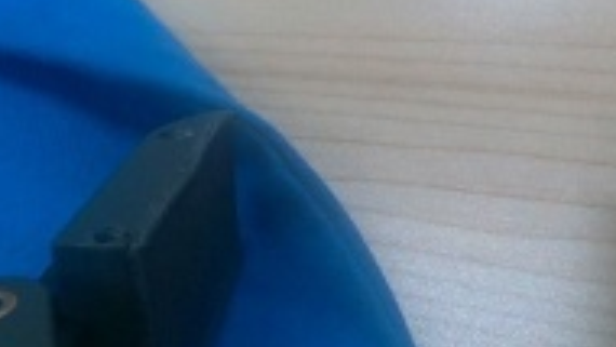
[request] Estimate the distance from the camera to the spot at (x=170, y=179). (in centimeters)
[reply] ~7.6 cm
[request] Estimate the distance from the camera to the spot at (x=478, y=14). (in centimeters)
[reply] ~12.7 cm
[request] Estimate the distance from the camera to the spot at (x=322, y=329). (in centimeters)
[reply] ~8.7 cm
